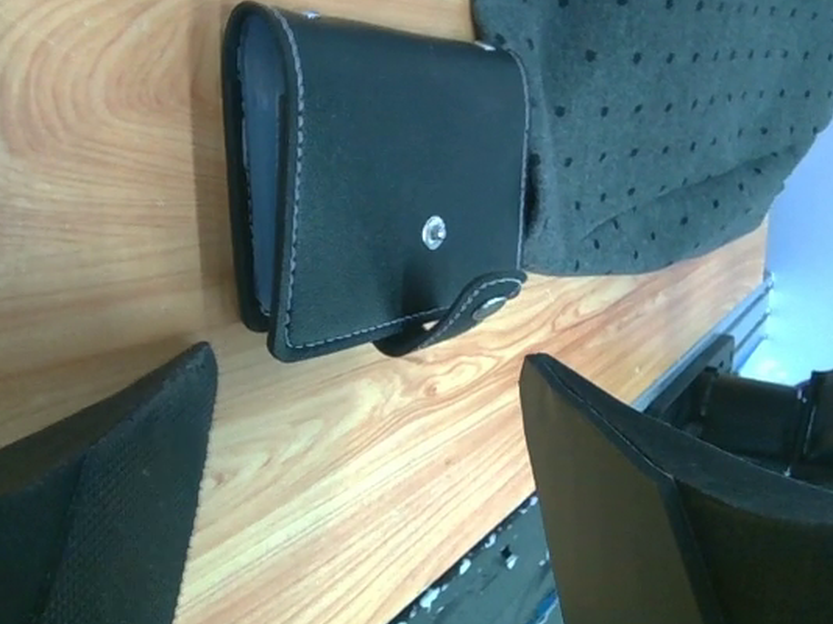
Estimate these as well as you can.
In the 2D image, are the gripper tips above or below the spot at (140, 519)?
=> above
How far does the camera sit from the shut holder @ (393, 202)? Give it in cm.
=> about 16.5 cm
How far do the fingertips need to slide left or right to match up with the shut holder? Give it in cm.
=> 0.5 cm right
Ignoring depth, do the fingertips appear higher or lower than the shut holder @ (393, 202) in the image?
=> lower
